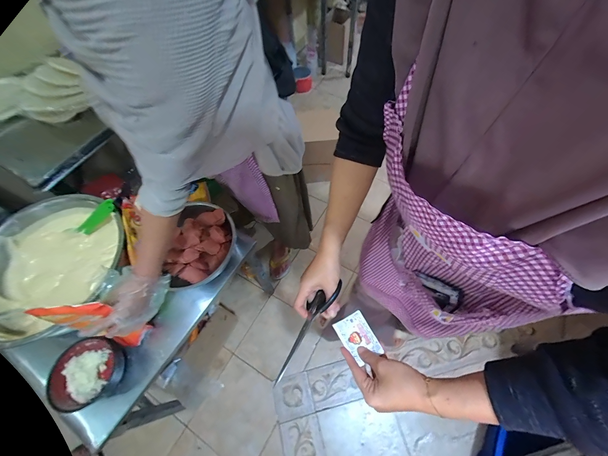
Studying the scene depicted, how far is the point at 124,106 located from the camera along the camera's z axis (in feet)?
1.029

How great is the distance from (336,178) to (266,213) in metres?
0.476

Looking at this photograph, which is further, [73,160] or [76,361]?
[73,160]

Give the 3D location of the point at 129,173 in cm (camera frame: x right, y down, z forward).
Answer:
(-68.5, -21.4, 100.6)

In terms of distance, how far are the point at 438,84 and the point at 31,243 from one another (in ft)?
3.568

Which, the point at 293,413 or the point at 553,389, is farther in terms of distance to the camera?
the point at 293,413

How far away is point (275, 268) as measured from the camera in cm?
129.1

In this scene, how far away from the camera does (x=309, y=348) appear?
3.754ft

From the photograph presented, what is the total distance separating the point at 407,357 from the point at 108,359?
42.22 inches

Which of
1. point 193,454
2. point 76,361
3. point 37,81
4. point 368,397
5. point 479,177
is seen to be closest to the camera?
point 479,177

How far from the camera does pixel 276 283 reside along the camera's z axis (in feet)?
4.236

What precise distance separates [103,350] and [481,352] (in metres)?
1.343

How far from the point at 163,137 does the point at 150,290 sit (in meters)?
0.321

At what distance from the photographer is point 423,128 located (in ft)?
0.699

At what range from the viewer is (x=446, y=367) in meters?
1.065

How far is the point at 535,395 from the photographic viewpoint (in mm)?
261

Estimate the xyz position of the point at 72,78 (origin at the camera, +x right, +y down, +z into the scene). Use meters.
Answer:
(-0.863, -0.557, 0.951)

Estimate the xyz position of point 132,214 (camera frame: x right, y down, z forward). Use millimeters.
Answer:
(-484, -39, 720)

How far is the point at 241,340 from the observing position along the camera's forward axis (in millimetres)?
1185

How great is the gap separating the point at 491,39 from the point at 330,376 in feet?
3.927

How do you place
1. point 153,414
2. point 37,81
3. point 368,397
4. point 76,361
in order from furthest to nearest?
point 37,81
point 153,414
point 76,361
point 368,397

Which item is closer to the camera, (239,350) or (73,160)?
(73,160)

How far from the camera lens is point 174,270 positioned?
2.364 ft
